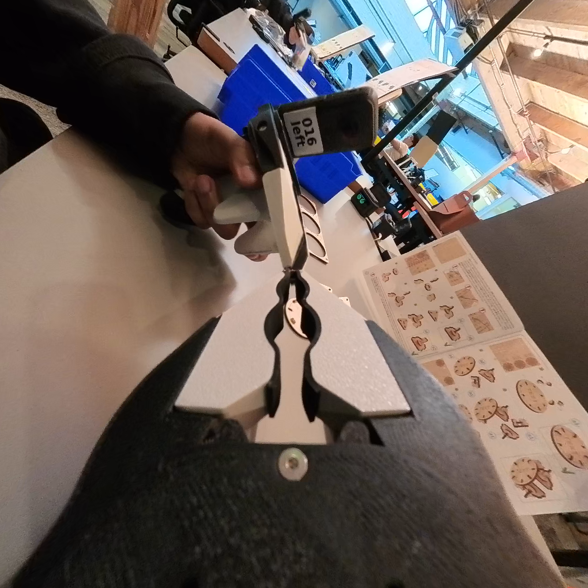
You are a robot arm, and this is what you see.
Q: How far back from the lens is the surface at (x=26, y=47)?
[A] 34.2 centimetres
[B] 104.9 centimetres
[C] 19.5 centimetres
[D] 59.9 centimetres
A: [C]
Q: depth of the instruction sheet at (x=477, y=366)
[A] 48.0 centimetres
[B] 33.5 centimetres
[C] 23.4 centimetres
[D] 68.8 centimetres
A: [B]
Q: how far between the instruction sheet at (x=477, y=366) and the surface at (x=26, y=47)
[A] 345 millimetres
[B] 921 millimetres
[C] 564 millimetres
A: [C]
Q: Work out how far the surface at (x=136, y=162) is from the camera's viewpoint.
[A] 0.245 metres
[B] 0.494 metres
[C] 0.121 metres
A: [A]
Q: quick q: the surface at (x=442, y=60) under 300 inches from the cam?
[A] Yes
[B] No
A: [A]
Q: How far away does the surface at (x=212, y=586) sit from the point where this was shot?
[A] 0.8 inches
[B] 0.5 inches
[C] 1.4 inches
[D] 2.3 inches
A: [C]
